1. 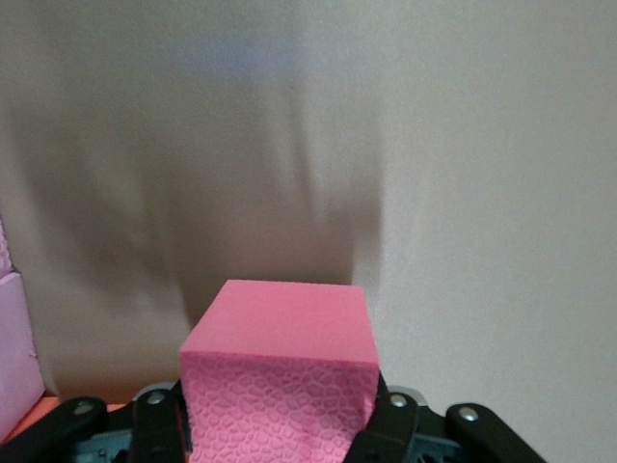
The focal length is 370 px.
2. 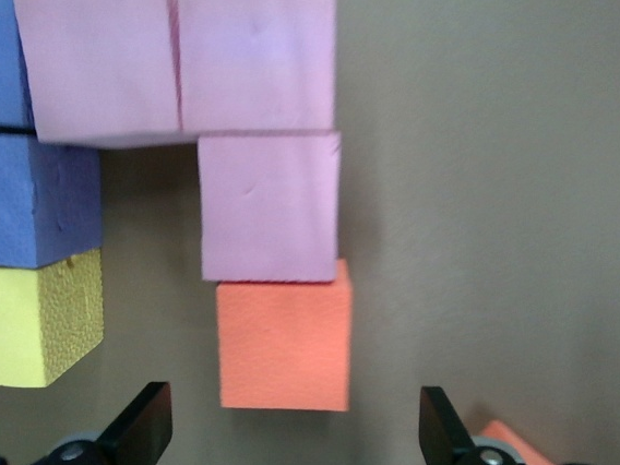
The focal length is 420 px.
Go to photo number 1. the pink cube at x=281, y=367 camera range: 4.3 inches.
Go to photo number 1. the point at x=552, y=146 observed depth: 6.4 inches.
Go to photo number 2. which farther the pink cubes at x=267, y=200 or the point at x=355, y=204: The point at x=355, y=204.
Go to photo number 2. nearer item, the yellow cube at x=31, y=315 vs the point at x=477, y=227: The yellow cube at x=31, y=315.
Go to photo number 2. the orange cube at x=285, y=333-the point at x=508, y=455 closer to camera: The point at x=508, y=455.
